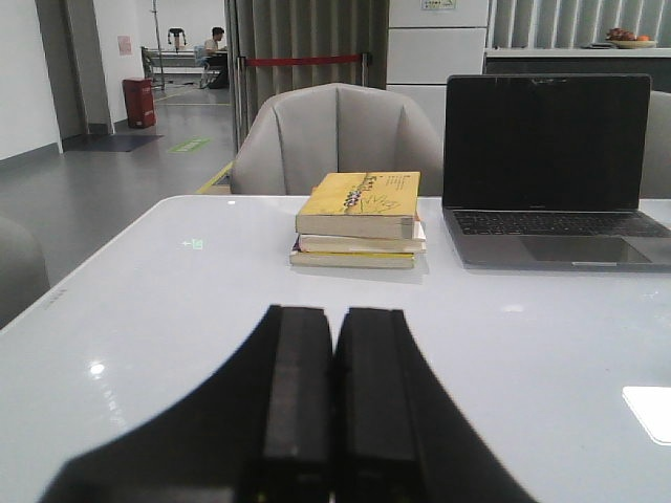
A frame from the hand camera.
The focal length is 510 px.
(1) Depth reading at the point at (543, 366)? Reply in plain English.
Solution: The point at (543, 366) sits about 44.0 cm away.
(2) Which object lies further away from the lens, the point at (47, 392) or the point at (276, 364)? Reply in plain English.
Solution: The point at (47, 392) lies farther out.
(3) Depth ordering question: the point at (421, 255) in front of the point at (166, 436) relative to the camera? (yes/no)
Solution: No.
(4) What distance is the point at (102, 299) from the camera at? Reply in plain English.
Solution: 55.7 cm.
(5) Please tell me the depth of the point at (225, 487) as seen from the camera. Reply in plain English.
Solution: It's 6.4 cm away.
(6) Straight-line distance, the point at (276, 364) to the point at (102, 299)? Reply in plain English.
Solution: Best guess: 52.6 cm.
(7) How far is the point at (225, 487) located from the point at (421, 255)? Reply in plain English.
Solution: Close to 61.7 cm.
